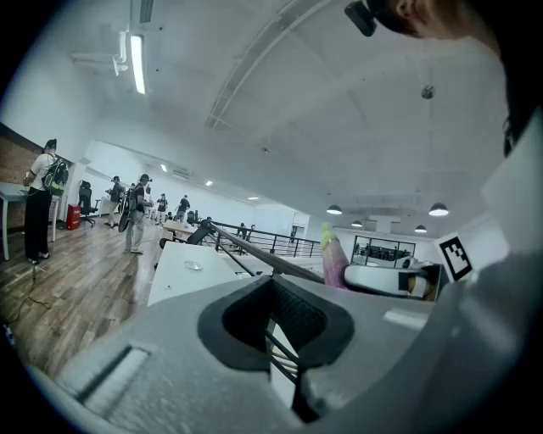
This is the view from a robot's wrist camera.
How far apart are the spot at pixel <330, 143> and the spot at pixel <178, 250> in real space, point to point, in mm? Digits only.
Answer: 3875
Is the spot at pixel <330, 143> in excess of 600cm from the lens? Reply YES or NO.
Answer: NO.
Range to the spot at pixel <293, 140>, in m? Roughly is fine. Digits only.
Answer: 3.16
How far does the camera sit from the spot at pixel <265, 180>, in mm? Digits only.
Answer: 4127
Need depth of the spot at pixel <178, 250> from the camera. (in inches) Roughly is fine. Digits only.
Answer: 45
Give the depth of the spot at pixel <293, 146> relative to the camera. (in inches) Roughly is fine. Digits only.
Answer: 133
